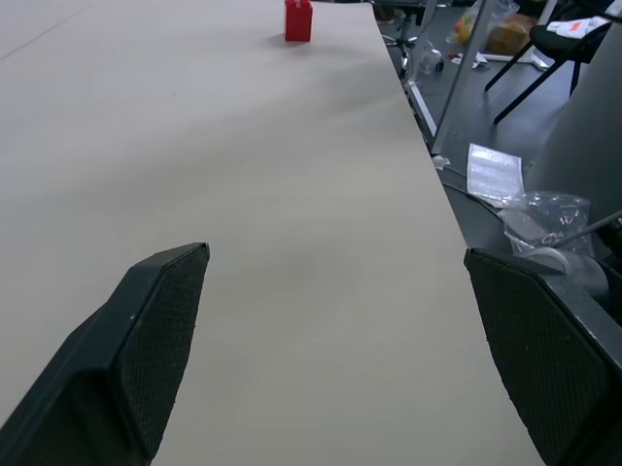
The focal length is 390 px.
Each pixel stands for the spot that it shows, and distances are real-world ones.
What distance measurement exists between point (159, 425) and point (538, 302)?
2.93 inches

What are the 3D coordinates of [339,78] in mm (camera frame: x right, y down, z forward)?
(29, -158, 384)

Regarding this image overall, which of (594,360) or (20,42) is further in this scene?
(20,42)

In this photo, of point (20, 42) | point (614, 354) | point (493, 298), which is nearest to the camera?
point (614, 354)

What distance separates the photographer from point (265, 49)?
1.431ft

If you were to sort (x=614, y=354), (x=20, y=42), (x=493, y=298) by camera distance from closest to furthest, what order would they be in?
1. (x=614, y=354)
2. (x=493, y=298)
3. (x=20, y=42)

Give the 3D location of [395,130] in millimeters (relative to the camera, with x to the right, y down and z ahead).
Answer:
(69, -85, 313)

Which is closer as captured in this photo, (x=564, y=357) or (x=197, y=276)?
(x=564, y=357)

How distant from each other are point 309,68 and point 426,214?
0.788ft

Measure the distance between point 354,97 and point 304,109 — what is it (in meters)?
0.054

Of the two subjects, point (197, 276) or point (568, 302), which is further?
point (197, 276)

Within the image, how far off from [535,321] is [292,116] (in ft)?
0.924

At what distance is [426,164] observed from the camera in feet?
0.915

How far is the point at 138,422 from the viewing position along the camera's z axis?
0.062 metres

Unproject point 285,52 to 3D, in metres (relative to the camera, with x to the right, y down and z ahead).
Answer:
(-0.029, -0.205, 0.428)

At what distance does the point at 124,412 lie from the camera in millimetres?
60

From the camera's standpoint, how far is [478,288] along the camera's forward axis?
95 mm

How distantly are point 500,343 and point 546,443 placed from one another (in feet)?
0.068

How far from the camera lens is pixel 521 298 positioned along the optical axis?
0.076 meters

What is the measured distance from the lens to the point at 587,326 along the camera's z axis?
0.062m

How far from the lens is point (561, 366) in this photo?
65 millimetres

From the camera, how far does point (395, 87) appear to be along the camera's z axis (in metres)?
0.375

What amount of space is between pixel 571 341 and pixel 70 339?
0.083m
